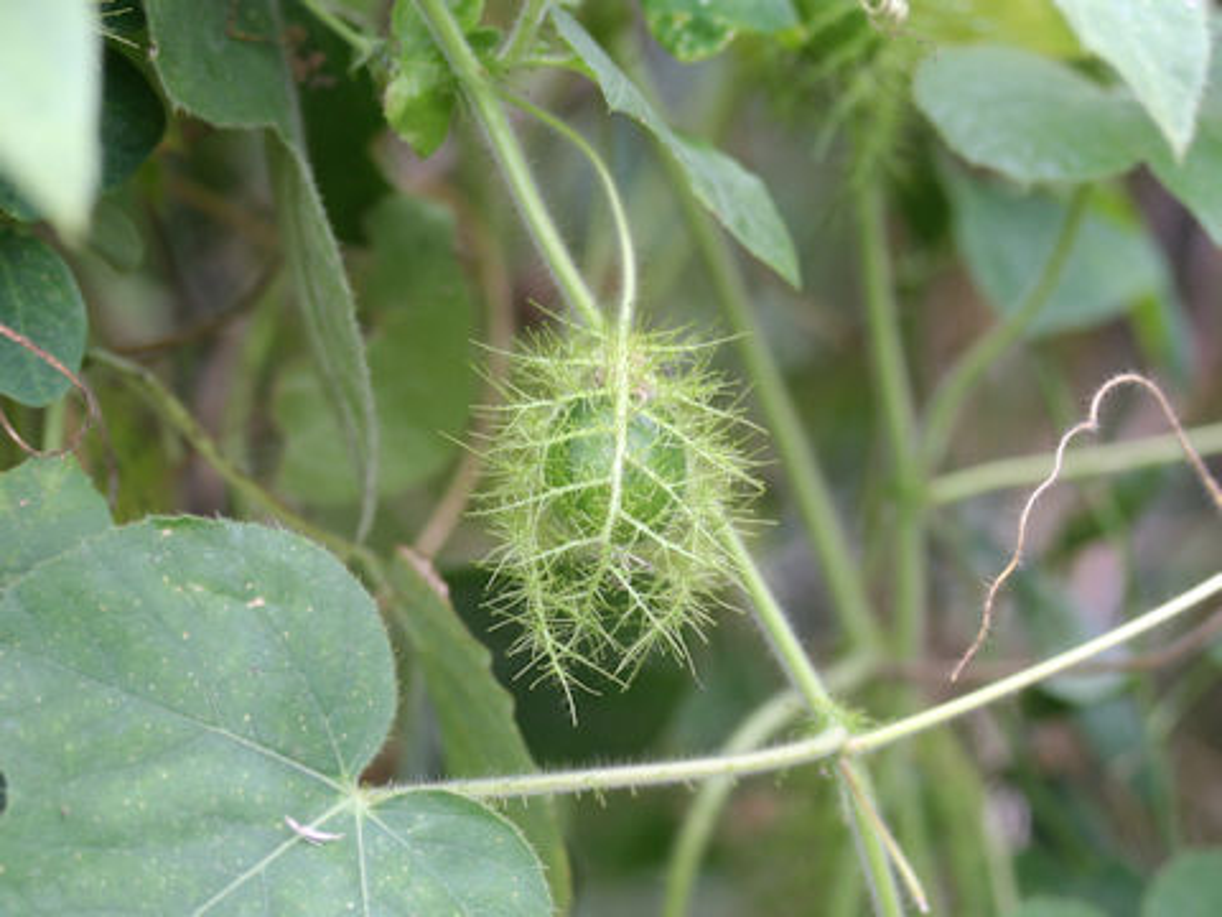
Question: Which one's nearer, the green unripe fruit located at 599,464 or the surface at 380,261?
Answer: The green unripe fruit located at 599,464

Question: Which one's nearer, the surface at 59,187 or the lobed leaf located at 696,161?
Answer: The surface at 59,187

Question: Which one's nearer, the green leaf located at 329,317 or the surface at 108,548?
Answer: The surface at 108,548

Question: From this vantage point, how far off is the green spiky fruit located at 612,500 (centimetres)? No need to be exact.
Answer: About 21cm

Question: Distance of the surface at 281,706 from the lens (centimetres)? No need to be exact.
Answer: About 21cm

